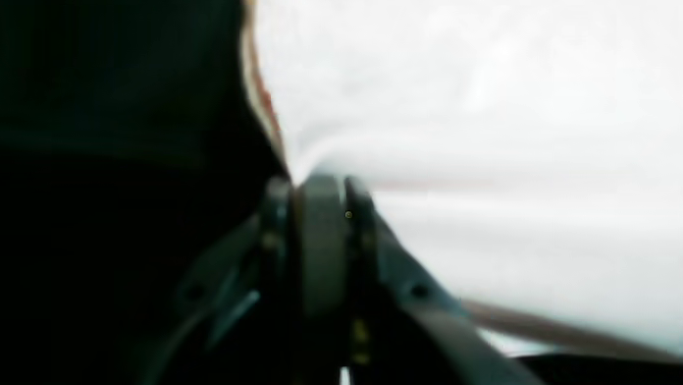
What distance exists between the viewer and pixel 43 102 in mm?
237

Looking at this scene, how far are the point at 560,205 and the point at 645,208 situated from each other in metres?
0.046

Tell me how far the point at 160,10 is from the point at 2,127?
9.3cm

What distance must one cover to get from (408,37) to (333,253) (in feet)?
0.681

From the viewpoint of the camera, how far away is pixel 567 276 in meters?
0.267

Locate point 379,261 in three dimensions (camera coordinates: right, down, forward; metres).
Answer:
(0.007, 0.013, 0.095)

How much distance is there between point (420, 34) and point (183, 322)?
0.245m

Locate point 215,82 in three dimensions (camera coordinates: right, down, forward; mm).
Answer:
(-61, -52, 258)

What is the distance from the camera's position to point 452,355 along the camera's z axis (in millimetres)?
72

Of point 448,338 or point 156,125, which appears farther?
point 156,125

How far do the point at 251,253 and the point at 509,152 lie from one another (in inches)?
8.22

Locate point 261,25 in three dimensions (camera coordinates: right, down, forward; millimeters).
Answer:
(-41, -83, 274)

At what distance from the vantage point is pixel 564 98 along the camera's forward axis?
292 mm

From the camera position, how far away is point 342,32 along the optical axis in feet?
0.924

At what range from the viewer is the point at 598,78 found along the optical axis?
0.301 metres

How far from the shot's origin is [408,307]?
0.272 ft

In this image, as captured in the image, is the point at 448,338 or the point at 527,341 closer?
the point at 448,338

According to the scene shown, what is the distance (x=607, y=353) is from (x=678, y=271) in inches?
2.23

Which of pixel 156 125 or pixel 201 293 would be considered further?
pixel 156 125

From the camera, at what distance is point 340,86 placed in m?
0.272

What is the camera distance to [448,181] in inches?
10.48
